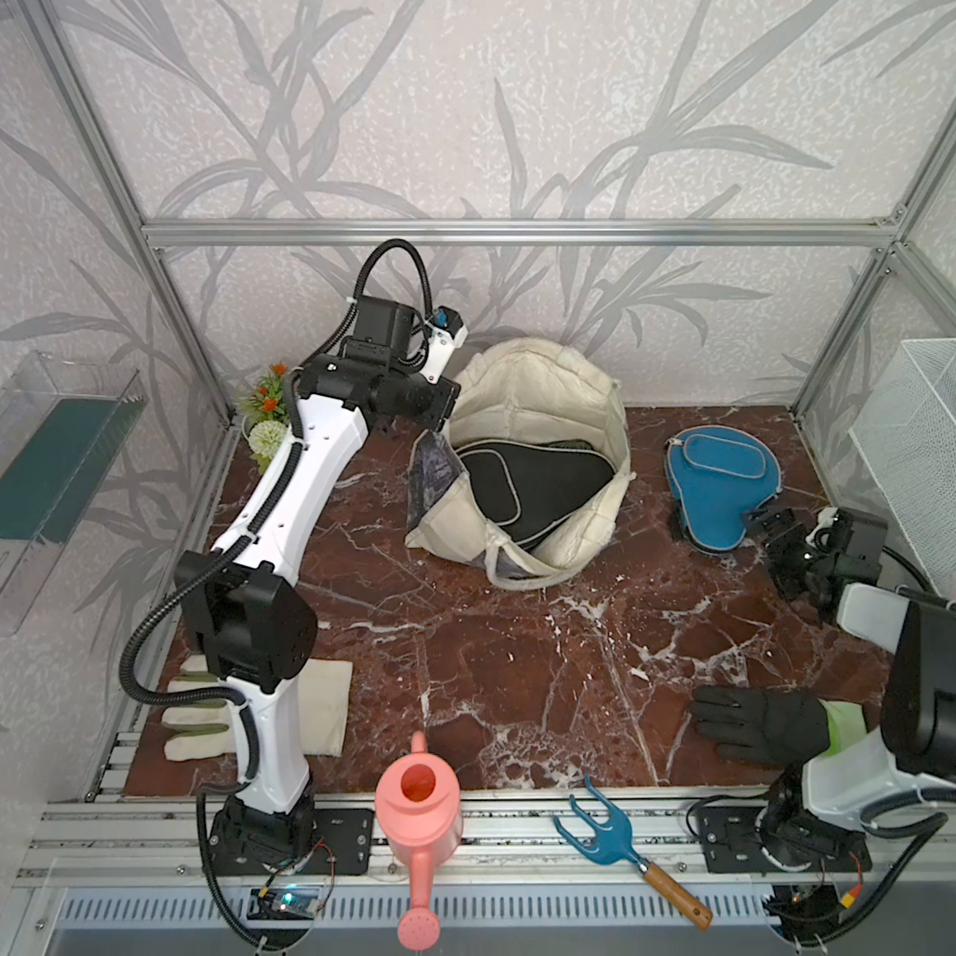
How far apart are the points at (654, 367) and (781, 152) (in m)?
0.426
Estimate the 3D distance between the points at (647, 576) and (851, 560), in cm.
32.0
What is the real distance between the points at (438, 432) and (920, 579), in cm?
66.0
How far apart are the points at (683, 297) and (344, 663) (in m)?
0.836
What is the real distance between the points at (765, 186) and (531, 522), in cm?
62.9
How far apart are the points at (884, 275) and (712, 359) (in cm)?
30.8
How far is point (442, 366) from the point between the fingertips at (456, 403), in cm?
10.7
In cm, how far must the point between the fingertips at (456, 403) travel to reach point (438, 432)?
11.2
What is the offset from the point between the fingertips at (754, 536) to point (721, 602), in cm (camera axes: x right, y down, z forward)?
-5.2, 10.5, 0.0
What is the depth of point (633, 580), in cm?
98.9
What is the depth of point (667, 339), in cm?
115.9
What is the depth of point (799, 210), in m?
0.960
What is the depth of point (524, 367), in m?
0.950
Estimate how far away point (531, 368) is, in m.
0.945
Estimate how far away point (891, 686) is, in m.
0.502
